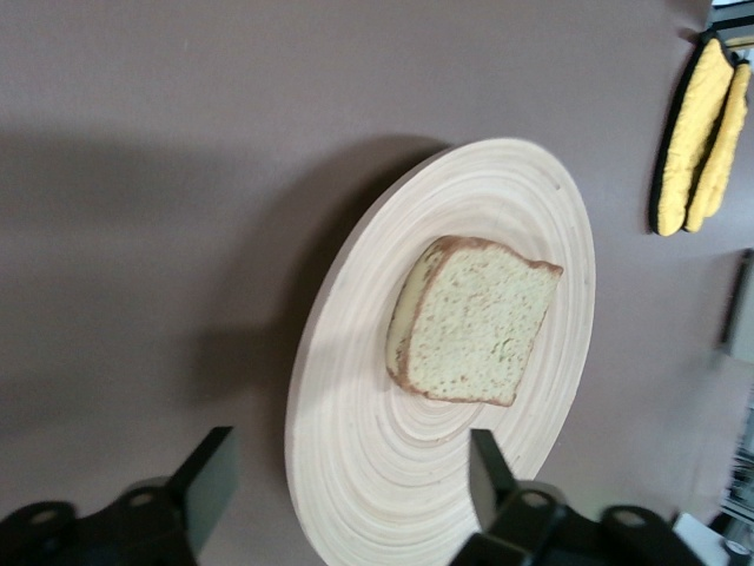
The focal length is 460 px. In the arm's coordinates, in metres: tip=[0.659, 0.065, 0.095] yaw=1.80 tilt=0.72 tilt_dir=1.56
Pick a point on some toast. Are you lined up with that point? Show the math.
Toast: at (473, 324)
Spot straight below the gripper: (240, 377)
Error right in the picture ~ 0.144 m
Error up in the picture ~ 0.002 m
Picture right, in the arm's axes = (cos(yaw), sin(yaw)) = (cos(1.80), sin(1.80)) = (-0.227, 0.974)
Picture up, in the arm's axes = (-sin(yaw), cos(yaw)) = (-0.974, -0.227)
Move = error right * picture right + error up * picture up = 0.144 * (-0.227, 0.974) + 0.002 * (-0.974, -0.227) = (-0.035, 0.140) m
New position = tip + move = (0.659, 0.065) + (-0.035, 0.140) = (0.624, 0.205) m
Distance to move = sqrt((-0.035)**2 + 0.140**2) = 0.144 m
Lined up (within 0.02 m)? 0.144 >= 0.02, so no
